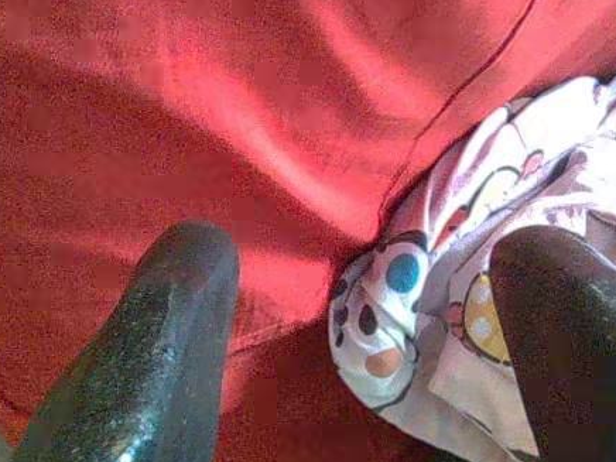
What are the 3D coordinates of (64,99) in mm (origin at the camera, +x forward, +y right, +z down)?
(146, -62, -33)

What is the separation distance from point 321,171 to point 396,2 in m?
0.091

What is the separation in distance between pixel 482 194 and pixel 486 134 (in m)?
0.057

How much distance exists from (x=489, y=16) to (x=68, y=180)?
169 mm

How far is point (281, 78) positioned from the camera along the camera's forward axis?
0.598 ft

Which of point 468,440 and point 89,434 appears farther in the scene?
point 468,440

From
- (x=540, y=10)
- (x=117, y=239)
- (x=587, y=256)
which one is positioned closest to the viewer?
(x=587, y=256)

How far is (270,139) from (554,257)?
0.134m

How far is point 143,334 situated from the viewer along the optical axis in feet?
0.223

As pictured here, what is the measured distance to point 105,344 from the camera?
6.8 centimetres

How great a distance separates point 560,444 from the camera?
80 millimetres

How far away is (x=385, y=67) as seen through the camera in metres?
0.214

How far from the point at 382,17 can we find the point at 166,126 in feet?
0.256

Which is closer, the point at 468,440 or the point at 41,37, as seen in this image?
the point at 41,37

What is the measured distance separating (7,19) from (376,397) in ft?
1.252

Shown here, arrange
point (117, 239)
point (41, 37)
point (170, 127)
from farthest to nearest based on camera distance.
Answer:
point (117, 239), point (170, 127), point (41, 37)

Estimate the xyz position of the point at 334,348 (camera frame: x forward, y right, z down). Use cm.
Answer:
(43.3, 2.0, 8.8)

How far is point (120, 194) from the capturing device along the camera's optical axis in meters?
0.186

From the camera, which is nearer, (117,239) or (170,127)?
(170,127)

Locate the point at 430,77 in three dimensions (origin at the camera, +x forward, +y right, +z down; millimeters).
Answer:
(250, 54, -68)

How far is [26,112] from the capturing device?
146mm

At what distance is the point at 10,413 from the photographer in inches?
13.03

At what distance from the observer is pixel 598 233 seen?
0.387 metres
